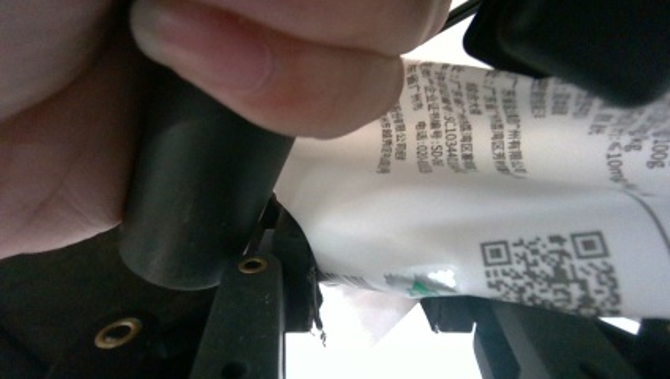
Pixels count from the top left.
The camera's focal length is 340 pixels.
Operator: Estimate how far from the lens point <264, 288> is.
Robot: Roughly 6.6 centimetres.
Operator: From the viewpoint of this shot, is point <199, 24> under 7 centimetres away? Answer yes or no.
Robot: yes
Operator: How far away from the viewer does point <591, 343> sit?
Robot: About 5.4 centimetres from the camera.
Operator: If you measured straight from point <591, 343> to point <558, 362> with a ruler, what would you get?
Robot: About 0.8 centimetres.
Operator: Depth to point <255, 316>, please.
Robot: I'd say 5.9 centimetres.
